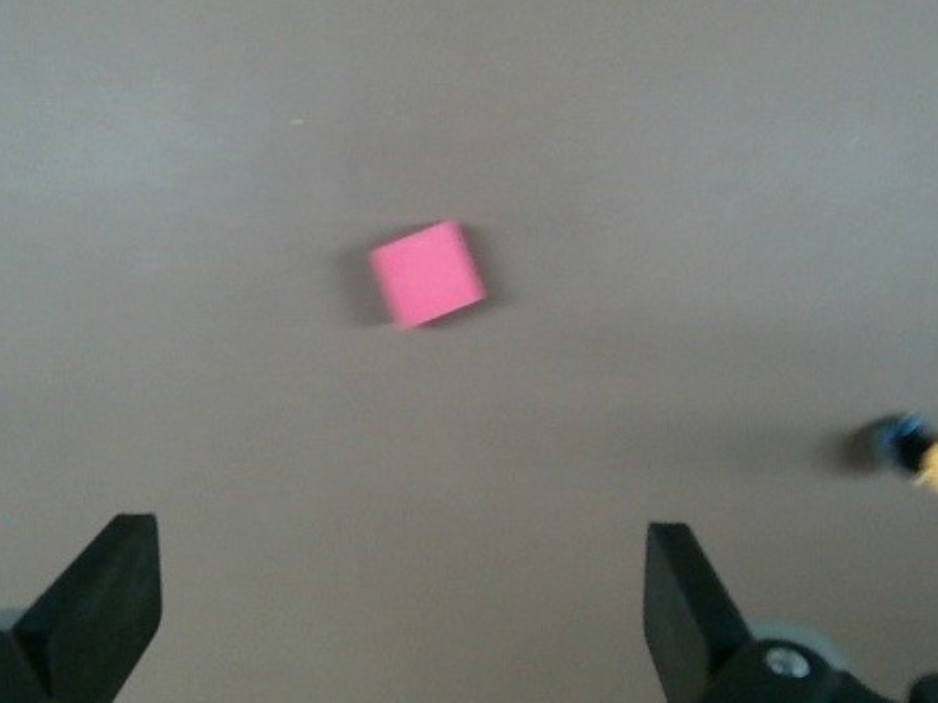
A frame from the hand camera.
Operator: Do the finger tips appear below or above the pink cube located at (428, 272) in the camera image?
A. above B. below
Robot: B
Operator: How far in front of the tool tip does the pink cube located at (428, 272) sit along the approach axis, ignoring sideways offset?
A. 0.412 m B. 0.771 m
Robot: A
